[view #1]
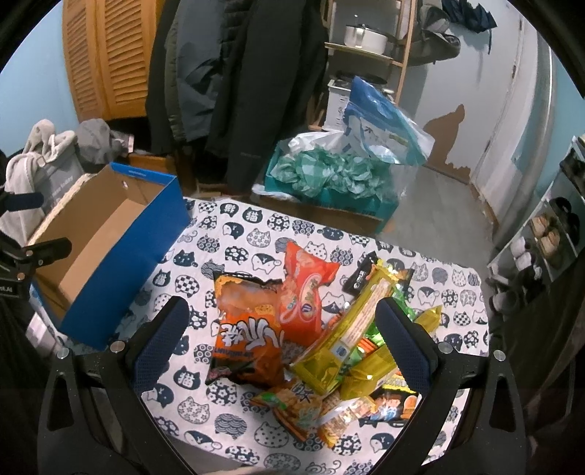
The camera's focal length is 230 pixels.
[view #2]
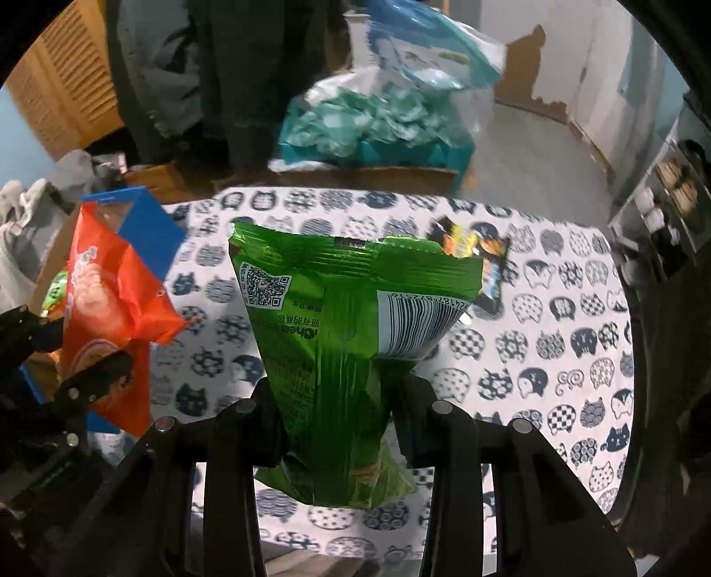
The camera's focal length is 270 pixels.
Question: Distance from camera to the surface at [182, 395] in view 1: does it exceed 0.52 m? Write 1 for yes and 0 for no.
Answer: 0

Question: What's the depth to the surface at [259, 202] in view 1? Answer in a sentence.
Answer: That's 0.591 m.

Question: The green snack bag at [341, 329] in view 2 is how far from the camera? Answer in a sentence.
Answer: I'd say 0.076 m.

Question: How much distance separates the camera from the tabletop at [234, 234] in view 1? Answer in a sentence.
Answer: The depth is 0.401 m.

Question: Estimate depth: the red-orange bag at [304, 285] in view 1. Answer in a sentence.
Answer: It's 0.302 m away.

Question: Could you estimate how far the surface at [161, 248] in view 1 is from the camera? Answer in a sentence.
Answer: I'd say 0.348 m.

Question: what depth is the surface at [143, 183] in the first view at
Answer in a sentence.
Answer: Its depth is about 0.371 m.

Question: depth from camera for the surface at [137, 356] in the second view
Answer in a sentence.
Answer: I'd estimate 0.128 m.

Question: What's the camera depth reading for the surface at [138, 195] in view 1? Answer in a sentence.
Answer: I'd estimate 0.413 m.

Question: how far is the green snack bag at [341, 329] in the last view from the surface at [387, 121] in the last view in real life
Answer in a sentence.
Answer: I get 0.395 m.

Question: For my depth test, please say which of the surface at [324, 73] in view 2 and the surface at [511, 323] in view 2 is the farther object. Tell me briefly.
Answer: The surface at [324, 73] in view 2, I'd say.

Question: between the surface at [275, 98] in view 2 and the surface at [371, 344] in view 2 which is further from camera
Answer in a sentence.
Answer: The surface at [275, 98] in view 2 sits farther back.

